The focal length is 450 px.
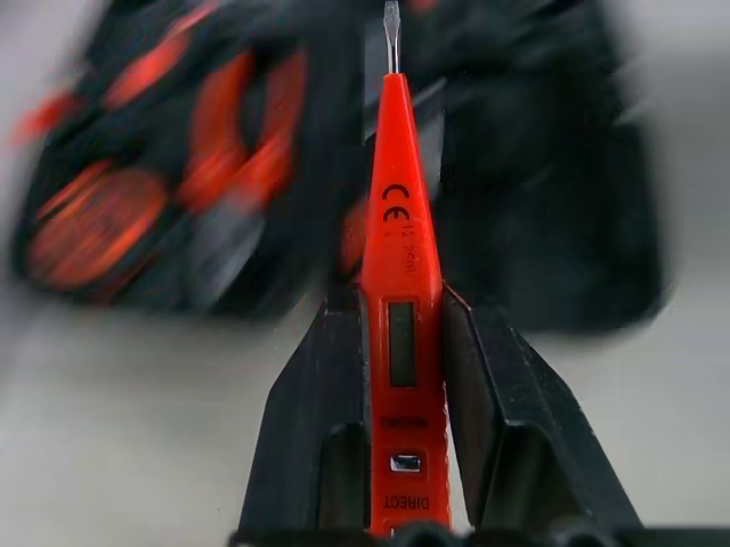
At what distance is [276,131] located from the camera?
0.216 meters

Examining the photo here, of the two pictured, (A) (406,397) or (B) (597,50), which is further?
(B) (597,50)

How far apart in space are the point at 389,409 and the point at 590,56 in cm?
22.3

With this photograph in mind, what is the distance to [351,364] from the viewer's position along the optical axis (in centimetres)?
6.6

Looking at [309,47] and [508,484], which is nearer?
[508,484]

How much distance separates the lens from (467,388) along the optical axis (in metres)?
0.071

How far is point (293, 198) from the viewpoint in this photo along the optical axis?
0.655 ft

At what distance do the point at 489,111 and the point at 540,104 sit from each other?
1.05 inches

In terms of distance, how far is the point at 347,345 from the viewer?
7.2cm

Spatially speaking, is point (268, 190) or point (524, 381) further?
point (268, 190)

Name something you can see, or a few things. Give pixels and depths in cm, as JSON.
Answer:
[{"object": "slim orange screwdriver", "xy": [397, 263], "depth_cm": 9.0}]

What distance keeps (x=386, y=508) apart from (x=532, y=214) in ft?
0.508

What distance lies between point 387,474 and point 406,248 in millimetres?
44

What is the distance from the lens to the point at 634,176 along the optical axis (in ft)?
0.639

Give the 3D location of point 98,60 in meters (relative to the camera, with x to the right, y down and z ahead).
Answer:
(-0.141, -0.115, 0.239)

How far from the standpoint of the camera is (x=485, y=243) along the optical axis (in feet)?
0.647

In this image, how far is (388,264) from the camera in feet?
0.296

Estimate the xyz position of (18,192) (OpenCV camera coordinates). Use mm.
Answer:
(-177, -43, 229)
